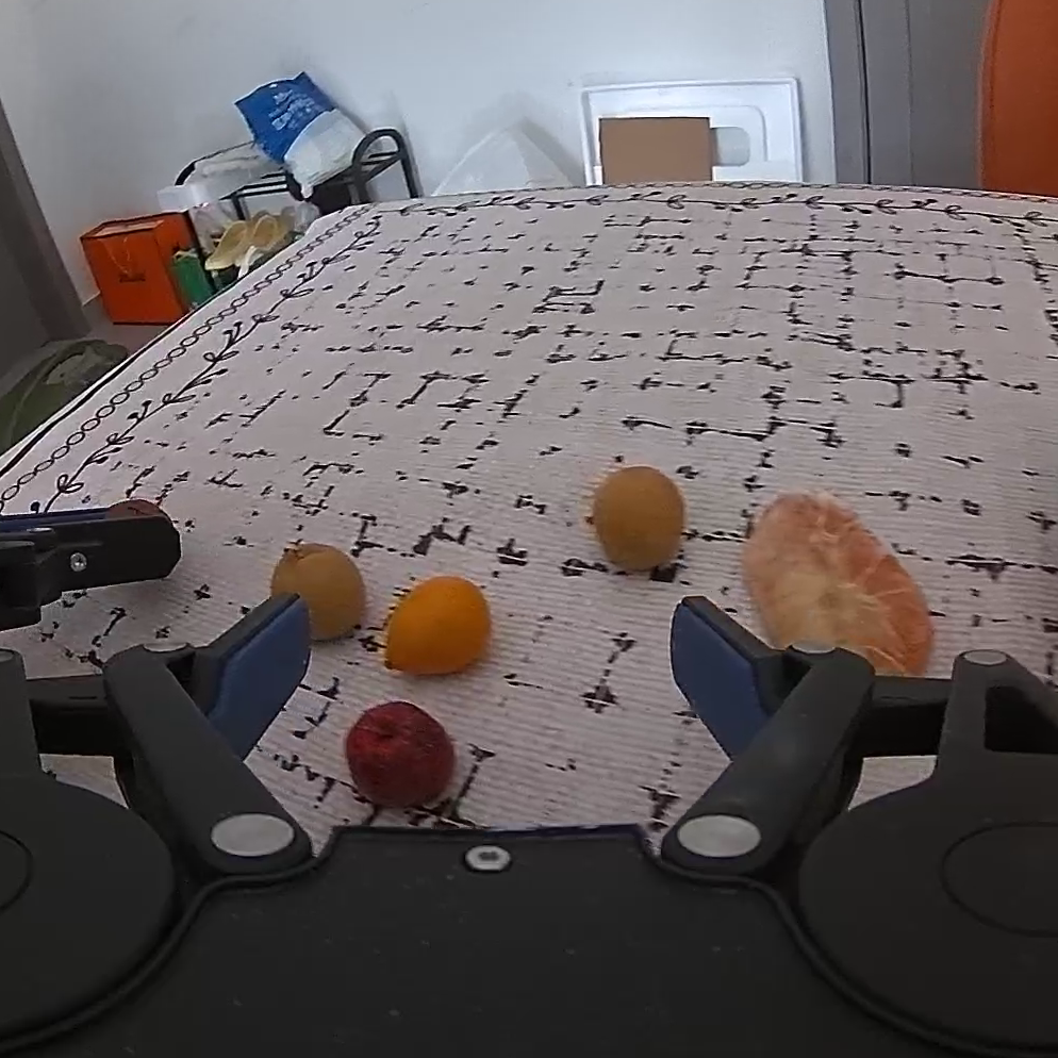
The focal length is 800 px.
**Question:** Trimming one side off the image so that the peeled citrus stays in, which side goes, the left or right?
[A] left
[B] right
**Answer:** A

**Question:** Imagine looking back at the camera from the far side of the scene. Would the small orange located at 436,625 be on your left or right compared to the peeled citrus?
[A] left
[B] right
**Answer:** B

